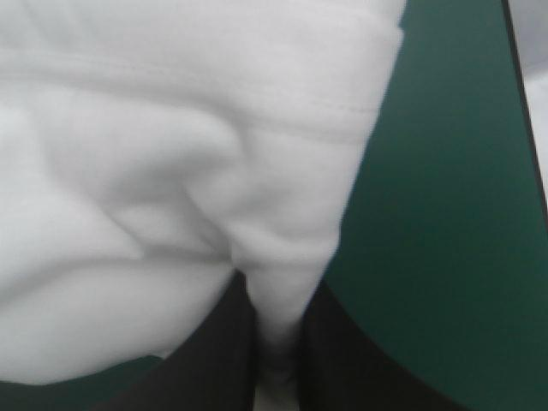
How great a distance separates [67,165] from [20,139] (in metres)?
0.015

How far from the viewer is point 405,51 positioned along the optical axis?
0.515 feet

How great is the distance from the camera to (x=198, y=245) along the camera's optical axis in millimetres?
115

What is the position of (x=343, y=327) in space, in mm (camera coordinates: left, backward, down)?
(-14, -86, 29)

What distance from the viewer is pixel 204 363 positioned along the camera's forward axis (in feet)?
0.236

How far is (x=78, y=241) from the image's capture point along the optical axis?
0.113 meters

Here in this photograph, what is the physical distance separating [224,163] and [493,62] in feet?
0.391

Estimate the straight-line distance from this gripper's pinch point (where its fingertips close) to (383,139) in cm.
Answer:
7.6

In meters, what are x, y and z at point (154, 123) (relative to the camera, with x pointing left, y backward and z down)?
(0.029, -0.103, -0.015)

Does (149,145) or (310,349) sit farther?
(149,145)

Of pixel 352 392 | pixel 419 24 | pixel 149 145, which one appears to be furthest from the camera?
pixel 419 24

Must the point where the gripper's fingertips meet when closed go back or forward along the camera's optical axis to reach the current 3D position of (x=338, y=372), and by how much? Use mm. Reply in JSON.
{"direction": "back", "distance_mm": 53}

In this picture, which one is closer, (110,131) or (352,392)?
(352,392)

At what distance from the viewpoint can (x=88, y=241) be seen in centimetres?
11.4

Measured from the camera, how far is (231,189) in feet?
0.326

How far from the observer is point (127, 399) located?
0.198 feet

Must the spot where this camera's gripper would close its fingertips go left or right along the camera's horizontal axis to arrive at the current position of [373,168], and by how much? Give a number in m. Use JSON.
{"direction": "right", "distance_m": 0.037}

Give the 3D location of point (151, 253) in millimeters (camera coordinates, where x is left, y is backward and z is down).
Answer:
(34, -117, 19)

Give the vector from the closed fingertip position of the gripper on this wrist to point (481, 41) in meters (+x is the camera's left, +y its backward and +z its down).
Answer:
(-0.076, -0.036, -0.086)

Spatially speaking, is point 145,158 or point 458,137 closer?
point 145,158

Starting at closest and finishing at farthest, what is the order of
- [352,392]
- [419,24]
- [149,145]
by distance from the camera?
[352,392] < [149,145] < [419,24]

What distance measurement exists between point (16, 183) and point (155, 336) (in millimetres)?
56

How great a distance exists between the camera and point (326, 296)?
0.324ft

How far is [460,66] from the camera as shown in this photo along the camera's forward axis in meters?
0.159

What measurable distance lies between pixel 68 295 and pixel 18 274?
0.014m
